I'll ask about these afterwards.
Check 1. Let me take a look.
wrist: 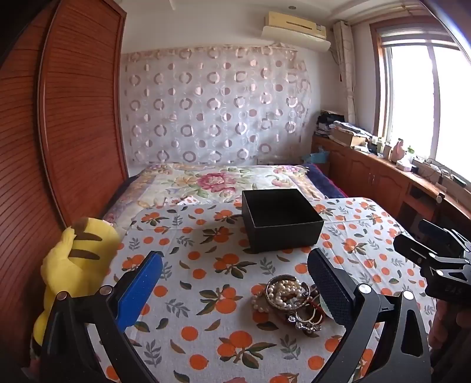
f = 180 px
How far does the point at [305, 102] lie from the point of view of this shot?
191.4 centimetres
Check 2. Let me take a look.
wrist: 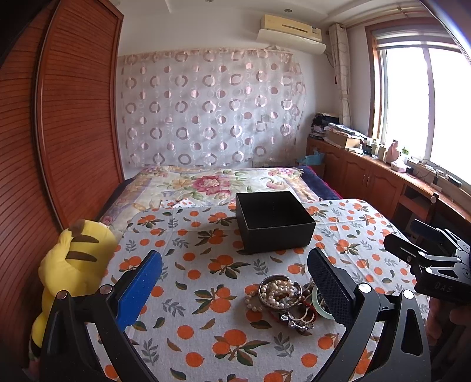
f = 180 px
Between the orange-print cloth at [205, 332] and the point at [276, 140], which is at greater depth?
the point at [276, 140]
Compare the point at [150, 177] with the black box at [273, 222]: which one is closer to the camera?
the black box at [273, 222]
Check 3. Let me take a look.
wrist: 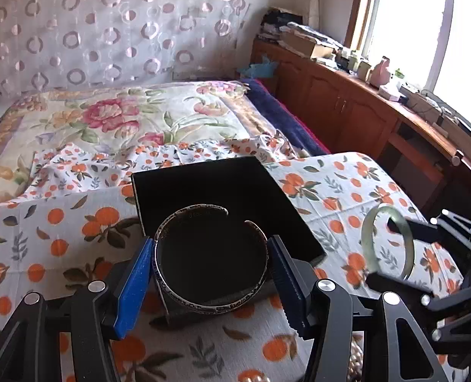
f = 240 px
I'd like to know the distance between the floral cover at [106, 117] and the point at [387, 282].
103.7 centimetres
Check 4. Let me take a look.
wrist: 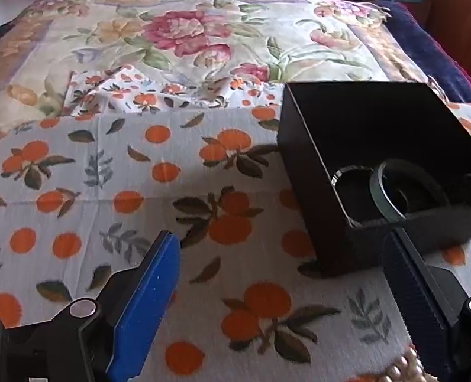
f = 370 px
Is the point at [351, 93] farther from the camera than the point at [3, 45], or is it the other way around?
the point at [3, 45]
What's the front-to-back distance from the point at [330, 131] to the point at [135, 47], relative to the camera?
65.4 centimetres
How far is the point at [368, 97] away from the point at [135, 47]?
83.7 centimetres
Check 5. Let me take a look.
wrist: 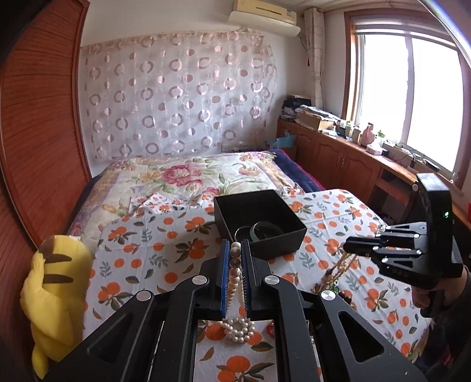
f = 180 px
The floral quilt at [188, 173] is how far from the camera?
115.0 centimetres
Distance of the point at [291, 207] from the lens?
41.7 centimetres
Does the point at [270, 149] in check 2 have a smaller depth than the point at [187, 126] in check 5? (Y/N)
N
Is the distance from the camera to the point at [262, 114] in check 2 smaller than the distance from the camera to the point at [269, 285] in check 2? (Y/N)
N
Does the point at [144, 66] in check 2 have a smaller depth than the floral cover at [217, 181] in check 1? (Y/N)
N
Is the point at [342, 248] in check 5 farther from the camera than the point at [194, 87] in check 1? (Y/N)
N
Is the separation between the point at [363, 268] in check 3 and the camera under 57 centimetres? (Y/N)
Y
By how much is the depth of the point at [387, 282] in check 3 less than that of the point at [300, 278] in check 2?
12.9 centimetres
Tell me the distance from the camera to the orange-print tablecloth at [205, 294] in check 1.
22.7 centimetres
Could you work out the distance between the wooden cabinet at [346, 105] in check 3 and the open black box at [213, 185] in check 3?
139.8 centimetres
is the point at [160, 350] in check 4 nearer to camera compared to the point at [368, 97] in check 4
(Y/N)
Y
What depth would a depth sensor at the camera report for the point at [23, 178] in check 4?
25.2 centimetres
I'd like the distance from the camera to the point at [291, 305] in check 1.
19.2 centimetres
